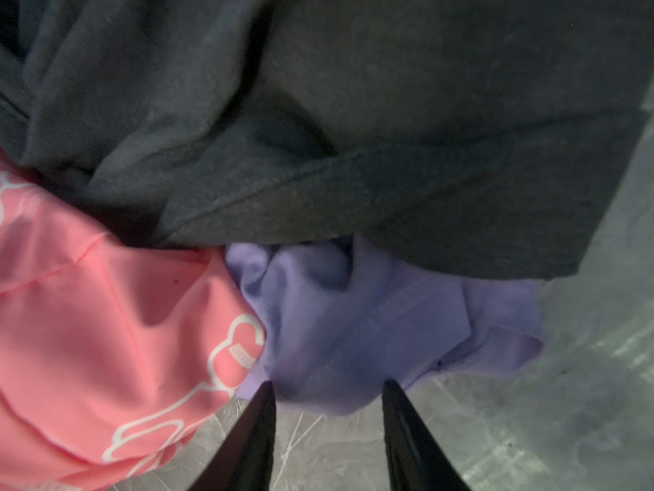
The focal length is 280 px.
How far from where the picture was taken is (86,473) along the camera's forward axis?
3.94 inches

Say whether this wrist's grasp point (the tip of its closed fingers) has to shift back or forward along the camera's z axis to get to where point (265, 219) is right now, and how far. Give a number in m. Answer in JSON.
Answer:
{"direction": "back", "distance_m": 0.028}

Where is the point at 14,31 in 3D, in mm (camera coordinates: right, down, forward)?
(-131, -84, 114)

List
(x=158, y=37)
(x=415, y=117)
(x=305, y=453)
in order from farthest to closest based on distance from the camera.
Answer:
(x=305, y=453) → (x=158, y=37) → (x=415, y=117)

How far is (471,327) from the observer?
0.10m

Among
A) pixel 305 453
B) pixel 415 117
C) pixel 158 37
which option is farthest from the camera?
pixel 305 453

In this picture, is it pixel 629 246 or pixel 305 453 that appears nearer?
pixel 629 246

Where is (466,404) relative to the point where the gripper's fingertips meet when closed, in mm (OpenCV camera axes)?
(60, 15, 22)

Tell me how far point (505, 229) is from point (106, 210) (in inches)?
5.16

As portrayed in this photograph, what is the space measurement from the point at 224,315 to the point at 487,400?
10.8 centimetres

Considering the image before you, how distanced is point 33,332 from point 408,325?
0.11m

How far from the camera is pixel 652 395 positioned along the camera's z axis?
0.282ft

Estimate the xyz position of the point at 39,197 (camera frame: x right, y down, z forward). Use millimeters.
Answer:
(-97, -15, 93)

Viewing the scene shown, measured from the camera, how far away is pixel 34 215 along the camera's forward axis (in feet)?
0.30

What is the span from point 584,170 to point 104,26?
13.6 cm

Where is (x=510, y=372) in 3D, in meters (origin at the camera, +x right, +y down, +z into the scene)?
(0.069, 0.044, 0.104)

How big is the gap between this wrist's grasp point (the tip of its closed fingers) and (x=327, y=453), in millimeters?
94

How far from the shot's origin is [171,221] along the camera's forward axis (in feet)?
0.28

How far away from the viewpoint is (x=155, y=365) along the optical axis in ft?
0.27

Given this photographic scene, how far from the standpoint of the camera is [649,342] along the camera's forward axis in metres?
0.09

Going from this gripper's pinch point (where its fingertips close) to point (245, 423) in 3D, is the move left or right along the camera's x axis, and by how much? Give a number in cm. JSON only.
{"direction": "left", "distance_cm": 2.1}

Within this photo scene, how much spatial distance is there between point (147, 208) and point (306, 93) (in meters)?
0.07

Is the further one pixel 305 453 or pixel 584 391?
pixel 305 453

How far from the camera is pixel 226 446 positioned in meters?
0.07

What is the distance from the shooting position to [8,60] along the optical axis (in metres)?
0.12

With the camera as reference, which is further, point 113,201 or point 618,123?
point 113,201
